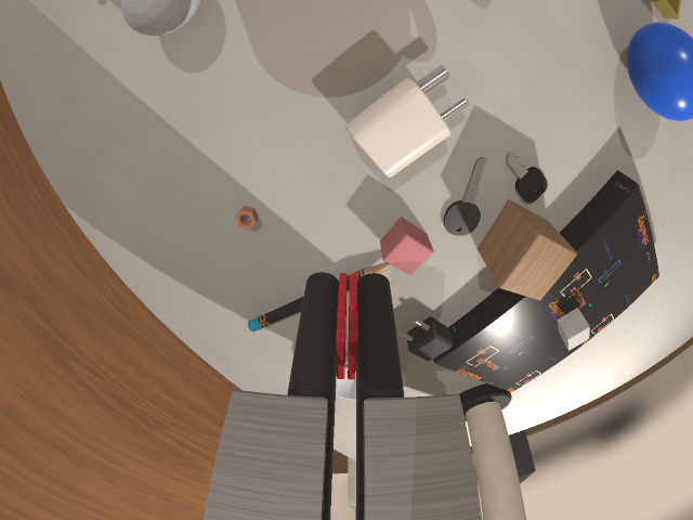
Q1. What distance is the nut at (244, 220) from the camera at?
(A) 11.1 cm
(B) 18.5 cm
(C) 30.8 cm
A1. (B) 18.5 cm

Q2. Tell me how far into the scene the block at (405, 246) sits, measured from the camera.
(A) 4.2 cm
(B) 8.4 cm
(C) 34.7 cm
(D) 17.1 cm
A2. (D) 17.1 cm

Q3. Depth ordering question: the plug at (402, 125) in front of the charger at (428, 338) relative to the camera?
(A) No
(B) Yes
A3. (B) Yes

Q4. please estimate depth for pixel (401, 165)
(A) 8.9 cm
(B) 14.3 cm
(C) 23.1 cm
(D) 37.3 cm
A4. (B) 14.3 cm

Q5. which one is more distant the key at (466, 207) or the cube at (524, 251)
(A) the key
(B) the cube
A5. (A) the key

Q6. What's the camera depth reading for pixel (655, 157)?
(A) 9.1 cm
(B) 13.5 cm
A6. (B) 13.5 cm

